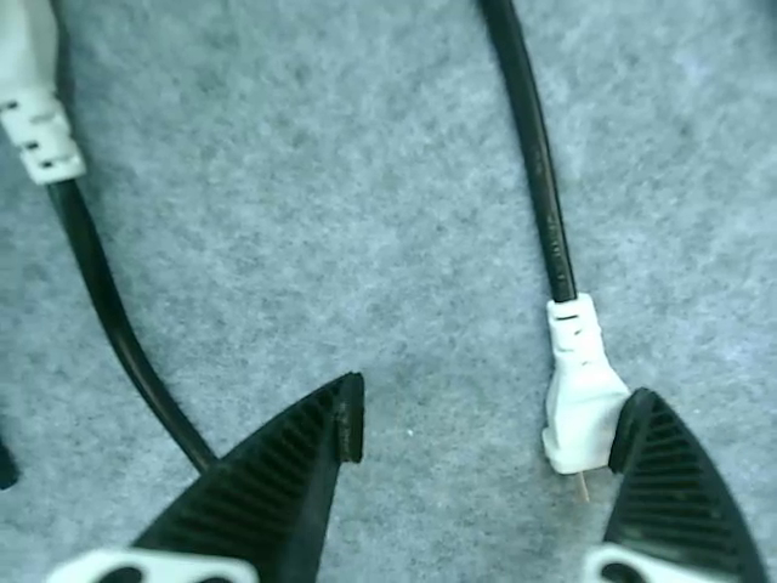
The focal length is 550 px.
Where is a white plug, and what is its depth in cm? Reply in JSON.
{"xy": [580, 395], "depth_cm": 12.3}
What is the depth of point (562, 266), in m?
0.118
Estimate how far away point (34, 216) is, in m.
0.121
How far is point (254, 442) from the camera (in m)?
0.097
